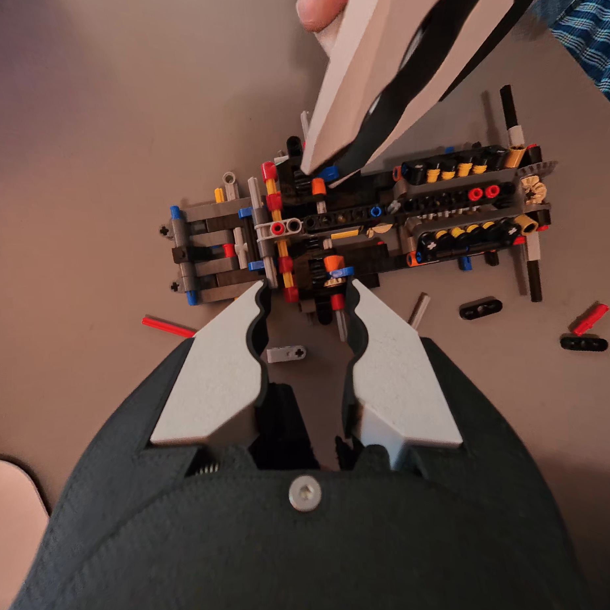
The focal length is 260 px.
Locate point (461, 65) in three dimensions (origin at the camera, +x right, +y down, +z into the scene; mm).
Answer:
(71, -108, 121)

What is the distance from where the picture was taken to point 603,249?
157 millimetres

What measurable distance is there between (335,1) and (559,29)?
11.44 inches

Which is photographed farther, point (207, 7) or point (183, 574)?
point (207, 7)

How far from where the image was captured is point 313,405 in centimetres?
16.1

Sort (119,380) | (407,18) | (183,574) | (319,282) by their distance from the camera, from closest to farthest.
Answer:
(183,574) → (407,18) → (319,282) → (119,380)

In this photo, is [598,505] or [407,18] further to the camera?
[598,505]

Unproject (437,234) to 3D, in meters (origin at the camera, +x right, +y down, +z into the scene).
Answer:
(0.067, -0.036, 0.134)

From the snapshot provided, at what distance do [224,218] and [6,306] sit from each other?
15.0 cm

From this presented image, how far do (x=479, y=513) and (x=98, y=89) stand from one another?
0.27 meters

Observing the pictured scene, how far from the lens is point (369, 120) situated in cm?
13.0

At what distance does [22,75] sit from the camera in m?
0.17

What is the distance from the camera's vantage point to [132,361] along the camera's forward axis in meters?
0.17

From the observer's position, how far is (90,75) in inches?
6.73

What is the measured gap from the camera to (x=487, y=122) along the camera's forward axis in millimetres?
162

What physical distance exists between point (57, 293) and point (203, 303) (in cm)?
9.8

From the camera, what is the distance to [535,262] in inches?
5.83

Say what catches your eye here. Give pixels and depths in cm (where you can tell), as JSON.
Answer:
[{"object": "tan tabletop", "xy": [94, 130], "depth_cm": 17.0}, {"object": "protruding grey axle", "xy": [340, 318]}, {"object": "lego chassis", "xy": [351, 219], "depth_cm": 13.7}]
